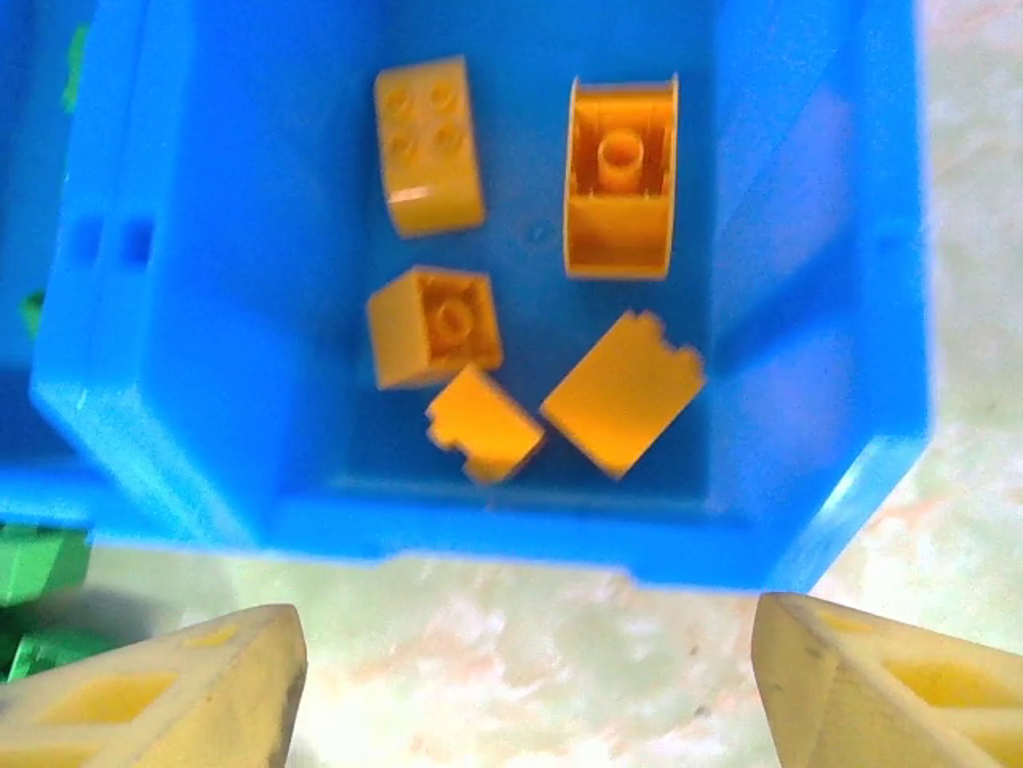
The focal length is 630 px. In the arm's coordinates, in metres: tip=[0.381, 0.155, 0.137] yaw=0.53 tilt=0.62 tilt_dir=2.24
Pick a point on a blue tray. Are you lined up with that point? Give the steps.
Blue tray: pixel (481, 530)
Spot straight below the gripper: (554, 573)
Gap right in the image ≈ -0.019 m
Gap up in the image ≈ 0.011 m
Image right, in the arm's axes = (cos(yaw), sin(yaw)) = (cos(0.53), sin(0.53)) = (0.863, 0.506)
Image up, in the arm's axes = (-sin(yaw), cos(yaw)) = (-0.506, 0.863)
Move = gap right * image right + gap up * image up = -0.019 * (0.863, 0.506) + 0.011 * (-0.506, 0.863) = (-0.022, 0.000) m
Goal = tip + move = (0.381, 0.155) + (-0.022, 0.000) = (0.359, 0.155) m
Length of the move = sqrt((-0.022)^2 + 0.000^2) = 0.022 m
Lined up (within 0.02 m)? 0.022 >= 0.02, so no
